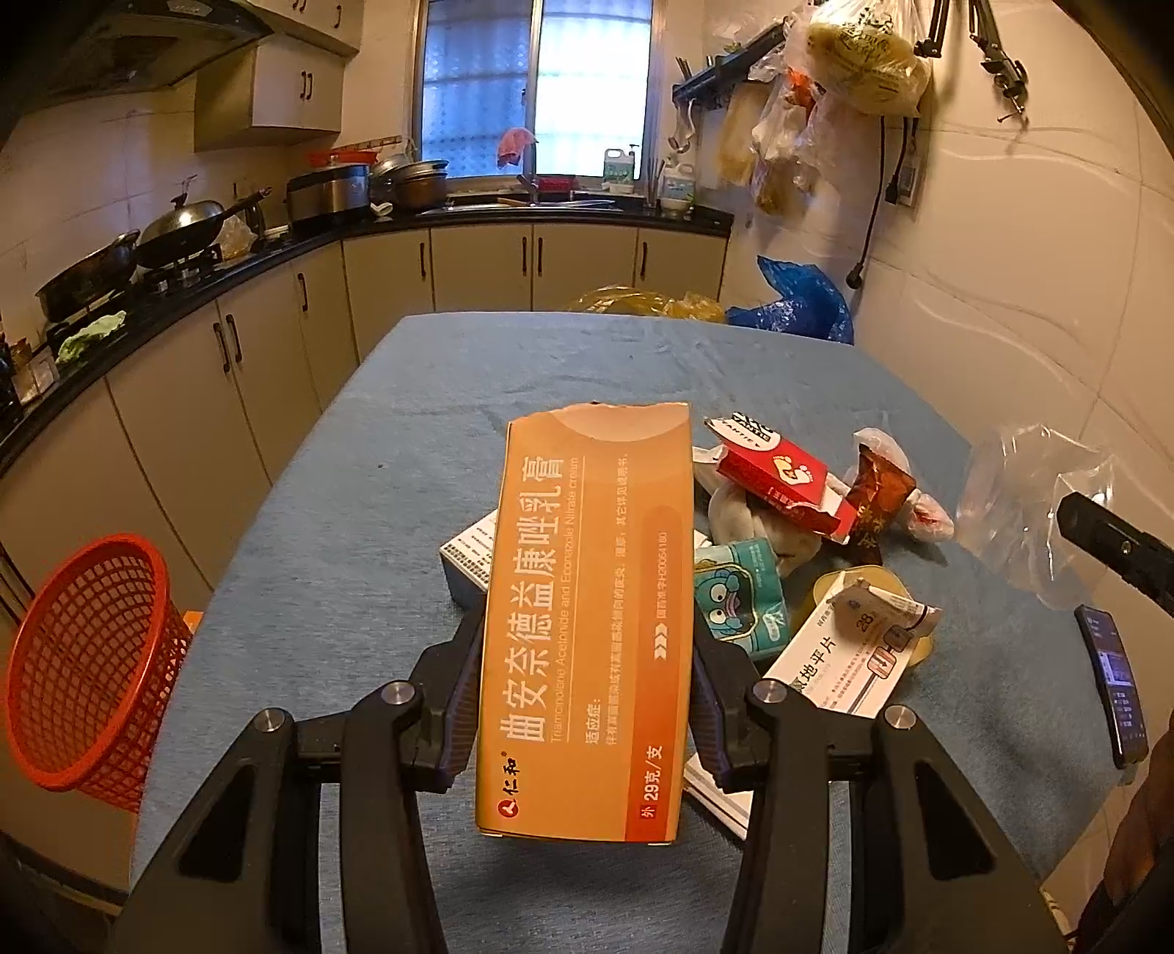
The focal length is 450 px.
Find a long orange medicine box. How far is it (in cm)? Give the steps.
Location: (587, 616)
Endpoints: (485, 612), (692, 625)
Span in pixels = √((692 - 485)² + (625 - 612)²) = 207 px
Physical span ≈ 4.5 cm
Depth = focal length × physical span / span in pixels = 450 × 4.5 / 207 = 9.8 cm
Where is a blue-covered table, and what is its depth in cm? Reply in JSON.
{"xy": [455, 396], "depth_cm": 37.5}
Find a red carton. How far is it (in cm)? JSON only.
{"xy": [781, 488], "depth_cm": 20.1}
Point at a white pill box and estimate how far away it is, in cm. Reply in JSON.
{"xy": [836, 671], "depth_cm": 14.8}
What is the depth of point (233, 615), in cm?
18.1
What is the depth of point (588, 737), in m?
0.083
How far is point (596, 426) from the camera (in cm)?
10.7
